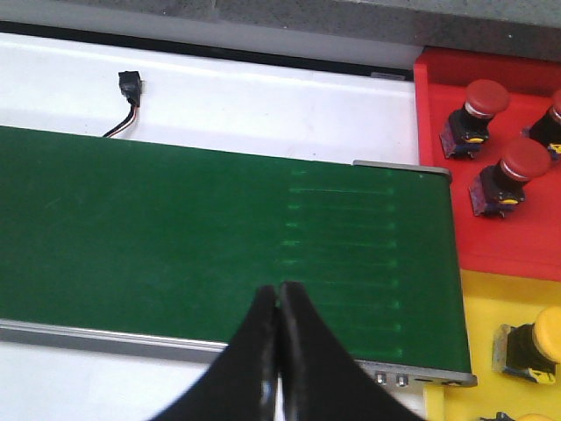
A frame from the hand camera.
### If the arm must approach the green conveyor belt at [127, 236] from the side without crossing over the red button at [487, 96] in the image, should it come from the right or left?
Left

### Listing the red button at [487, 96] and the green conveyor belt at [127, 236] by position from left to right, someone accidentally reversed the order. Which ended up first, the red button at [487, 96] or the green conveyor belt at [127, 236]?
The red button

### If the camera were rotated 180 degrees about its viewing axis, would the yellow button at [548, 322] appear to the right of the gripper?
No

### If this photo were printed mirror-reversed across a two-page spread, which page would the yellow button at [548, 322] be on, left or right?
Left

